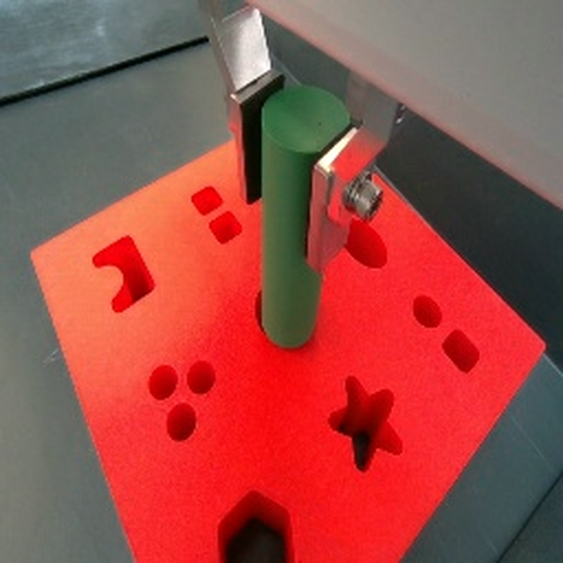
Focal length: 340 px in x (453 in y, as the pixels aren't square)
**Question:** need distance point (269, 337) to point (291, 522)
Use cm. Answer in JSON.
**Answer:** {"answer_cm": 7}

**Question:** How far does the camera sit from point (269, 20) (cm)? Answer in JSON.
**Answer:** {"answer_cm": 44}

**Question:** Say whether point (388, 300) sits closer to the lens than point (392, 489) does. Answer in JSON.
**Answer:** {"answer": false}

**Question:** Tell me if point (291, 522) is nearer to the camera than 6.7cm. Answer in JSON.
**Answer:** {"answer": false}

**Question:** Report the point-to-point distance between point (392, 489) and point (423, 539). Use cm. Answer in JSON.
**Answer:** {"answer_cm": 6}

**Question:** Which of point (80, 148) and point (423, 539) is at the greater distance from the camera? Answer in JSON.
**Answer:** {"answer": "point (80, 148)"}

